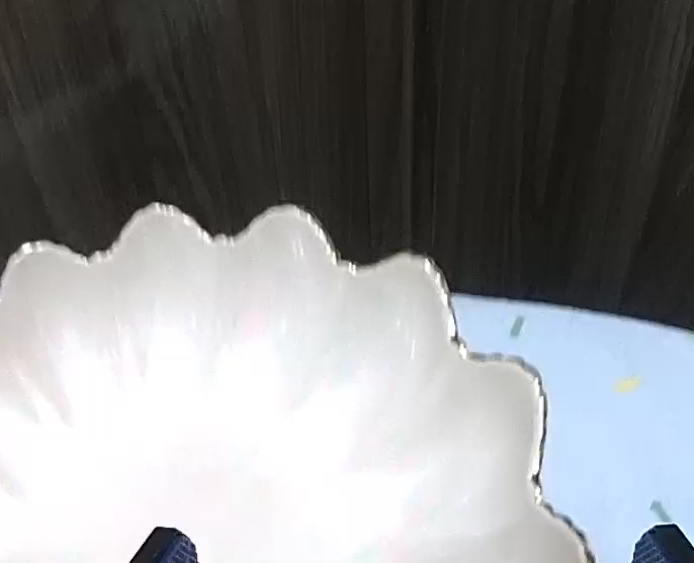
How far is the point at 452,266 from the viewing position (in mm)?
612

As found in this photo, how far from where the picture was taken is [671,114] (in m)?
0.32

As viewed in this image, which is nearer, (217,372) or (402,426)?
(402,426)

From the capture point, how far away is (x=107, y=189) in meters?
0.46

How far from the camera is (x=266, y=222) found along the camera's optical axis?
10.20 inches

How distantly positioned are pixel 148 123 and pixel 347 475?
0.33 meters

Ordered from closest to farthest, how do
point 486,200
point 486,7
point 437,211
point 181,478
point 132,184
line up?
point 181,478
point 486,7
point 132,184
point 486,200
point 437,211

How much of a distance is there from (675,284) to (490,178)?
0.19 m

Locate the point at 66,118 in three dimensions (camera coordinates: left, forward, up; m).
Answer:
(0.205, 0.412, 0.122)

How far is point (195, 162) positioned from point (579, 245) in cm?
30.5

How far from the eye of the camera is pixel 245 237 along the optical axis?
0.26m

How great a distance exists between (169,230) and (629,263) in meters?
0.30

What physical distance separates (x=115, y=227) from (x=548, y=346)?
1.169 feet

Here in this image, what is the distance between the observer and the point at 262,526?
0.23 meters

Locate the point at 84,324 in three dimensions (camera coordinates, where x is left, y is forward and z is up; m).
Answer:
(0.118, 0.263, -0.017)

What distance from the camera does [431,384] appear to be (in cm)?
21.9

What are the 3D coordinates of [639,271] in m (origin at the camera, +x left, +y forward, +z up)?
(-0.196, 0.387, 0.011)

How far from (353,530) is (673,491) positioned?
0.441 ft

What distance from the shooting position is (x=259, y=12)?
1.452ft

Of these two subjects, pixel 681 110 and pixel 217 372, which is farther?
pixel 681 110

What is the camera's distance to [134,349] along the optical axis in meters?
0.27

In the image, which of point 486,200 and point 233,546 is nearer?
point 233,546

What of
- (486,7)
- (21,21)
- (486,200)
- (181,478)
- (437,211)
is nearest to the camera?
(181,478)
